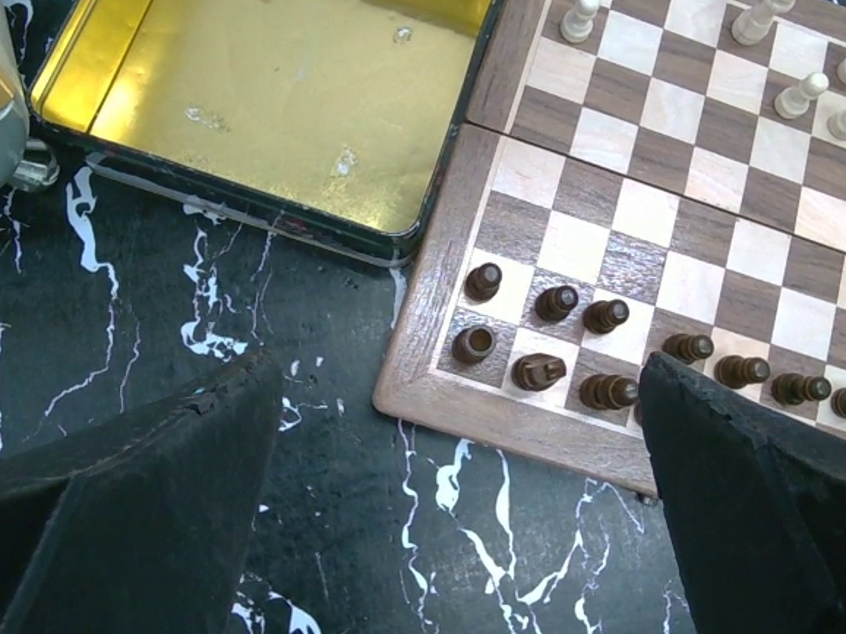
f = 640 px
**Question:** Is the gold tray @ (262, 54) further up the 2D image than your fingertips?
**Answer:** Yes.

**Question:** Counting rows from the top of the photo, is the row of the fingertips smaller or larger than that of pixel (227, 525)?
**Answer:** Smaller.

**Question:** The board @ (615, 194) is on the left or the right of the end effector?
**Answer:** Right.

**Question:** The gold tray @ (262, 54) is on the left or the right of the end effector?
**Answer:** Left.

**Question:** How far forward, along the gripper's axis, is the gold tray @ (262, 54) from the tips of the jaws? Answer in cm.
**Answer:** About 21.8 centimeters.

